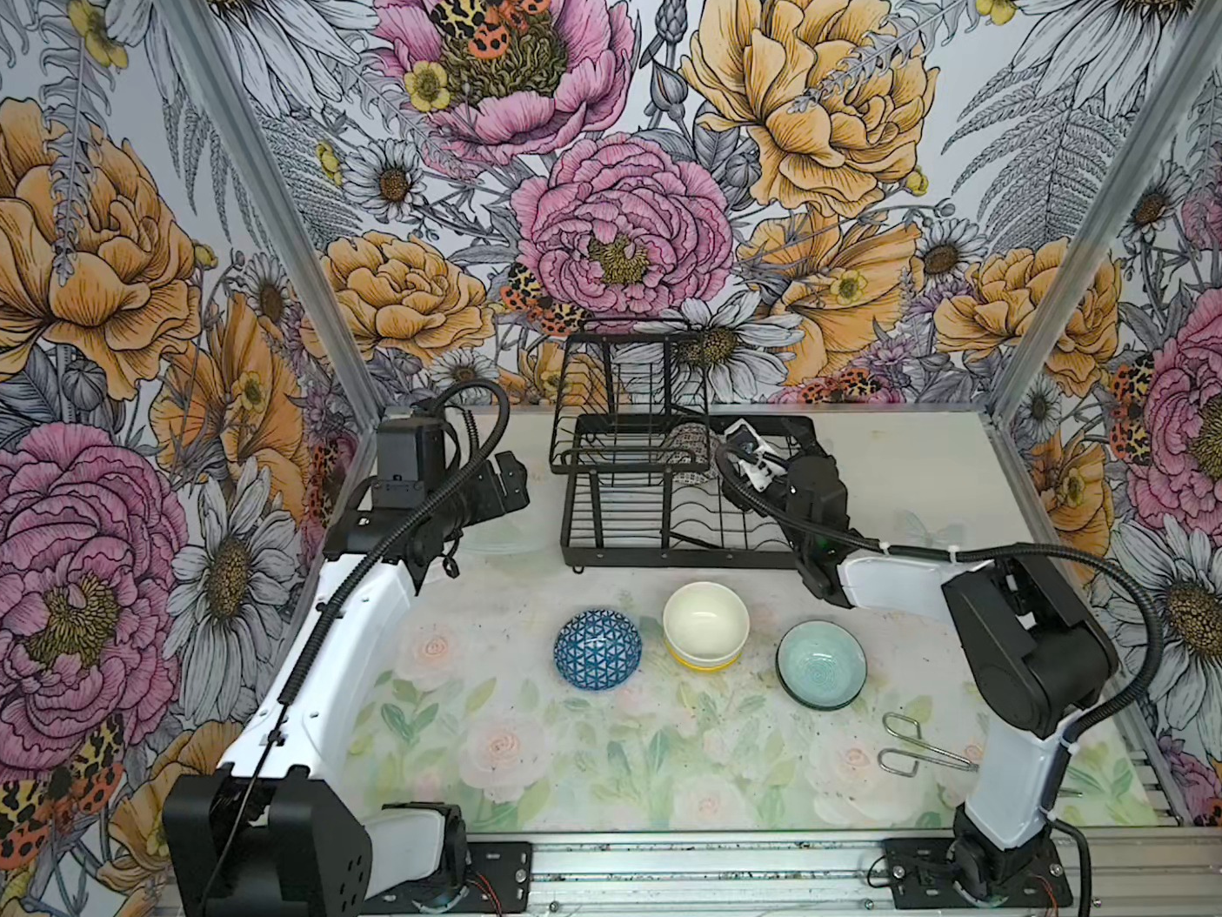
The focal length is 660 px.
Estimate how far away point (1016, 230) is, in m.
1.01
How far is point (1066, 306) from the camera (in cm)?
107.4
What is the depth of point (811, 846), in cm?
79.2
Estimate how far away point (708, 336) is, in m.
1.16
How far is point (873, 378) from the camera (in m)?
1.25
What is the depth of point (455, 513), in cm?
67.2
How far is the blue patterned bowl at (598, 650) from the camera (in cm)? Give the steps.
Real size ≈ 11.2 cm
Endpoints: (579, 687), (617, 612)
Size in pixels = √((617 − 579)² + (687 − 612)²) = 84 px
Depth = focal length × real size / size in pixels = 660 × 11.2 / 84 = 88.0 cm
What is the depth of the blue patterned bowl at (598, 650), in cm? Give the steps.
Real size ≈ 11.8 cm
Endpoints: (559, 630), (637, 669)
Size in pixels = √((637 − 559)² + (669 − 630)²) = 87 px
Depth = focal length × real size / size in pixels = 660 × 11.8 / 87 = 89.5 cm
